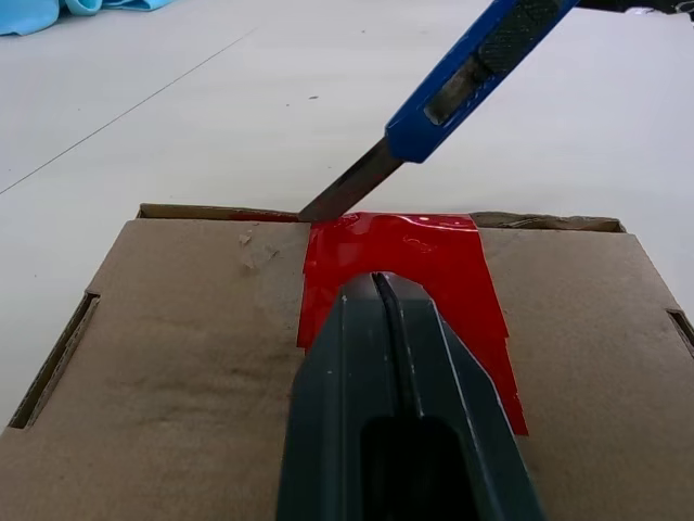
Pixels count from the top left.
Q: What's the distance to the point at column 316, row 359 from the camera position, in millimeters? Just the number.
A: 74
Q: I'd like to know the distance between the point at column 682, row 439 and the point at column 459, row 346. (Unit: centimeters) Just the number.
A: 5.5
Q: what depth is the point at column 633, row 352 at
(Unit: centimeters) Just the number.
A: 9.8
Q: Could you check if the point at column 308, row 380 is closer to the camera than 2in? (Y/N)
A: N.
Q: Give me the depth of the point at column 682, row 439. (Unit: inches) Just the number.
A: 3.3
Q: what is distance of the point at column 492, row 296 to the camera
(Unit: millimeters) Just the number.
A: 105
